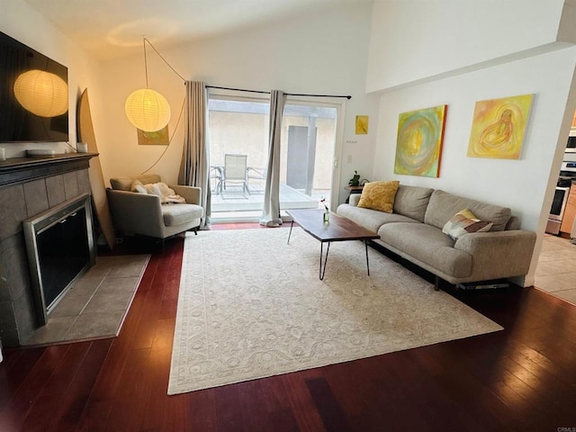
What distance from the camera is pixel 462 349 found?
2.09m

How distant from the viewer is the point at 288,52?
4.66 m

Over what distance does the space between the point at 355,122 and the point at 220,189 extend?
8.54 ft

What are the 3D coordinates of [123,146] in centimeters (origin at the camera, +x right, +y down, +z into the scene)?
(-232, -99, 427)

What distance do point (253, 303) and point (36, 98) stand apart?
226 cm

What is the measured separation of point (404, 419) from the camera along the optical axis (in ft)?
5.07

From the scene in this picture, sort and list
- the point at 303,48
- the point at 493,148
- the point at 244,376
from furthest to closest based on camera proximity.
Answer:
the point at 303,48 > the point at 493,148 > the point at 244,376

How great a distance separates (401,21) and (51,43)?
4168 mm

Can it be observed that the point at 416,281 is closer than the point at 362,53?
Yes

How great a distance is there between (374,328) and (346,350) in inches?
14.3

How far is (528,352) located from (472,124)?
2.53 metres

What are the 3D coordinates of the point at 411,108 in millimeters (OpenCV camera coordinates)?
(1850, -1608, 4520)

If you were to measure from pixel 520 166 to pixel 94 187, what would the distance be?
455cm

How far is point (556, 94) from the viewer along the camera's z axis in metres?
2.72

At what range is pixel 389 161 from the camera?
507cm

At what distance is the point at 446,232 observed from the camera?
3250 millimetres

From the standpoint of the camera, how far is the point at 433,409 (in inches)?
63.5

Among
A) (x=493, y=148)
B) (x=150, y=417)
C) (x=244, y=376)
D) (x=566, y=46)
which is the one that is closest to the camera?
(x=150, y=417)

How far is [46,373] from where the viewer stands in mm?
1736

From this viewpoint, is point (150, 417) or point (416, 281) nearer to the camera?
point (150, 417)

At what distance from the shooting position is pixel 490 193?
11.2 ft

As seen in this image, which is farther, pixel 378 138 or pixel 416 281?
pixel 378 138

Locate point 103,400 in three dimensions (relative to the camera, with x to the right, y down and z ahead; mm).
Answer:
(-966, 961, 1579)
